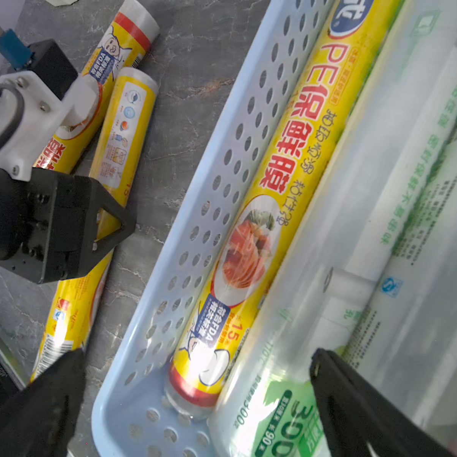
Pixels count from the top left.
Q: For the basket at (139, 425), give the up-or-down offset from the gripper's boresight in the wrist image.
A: 7.6 cm down
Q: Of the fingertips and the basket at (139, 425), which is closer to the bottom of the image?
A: the basket at (139, 425)
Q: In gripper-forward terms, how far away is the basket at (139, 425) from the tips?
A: 2.1 cm
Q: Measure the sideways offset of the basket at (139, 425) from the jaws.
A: 3.3 cm left
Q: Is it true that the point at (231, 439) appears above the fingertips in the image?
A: no
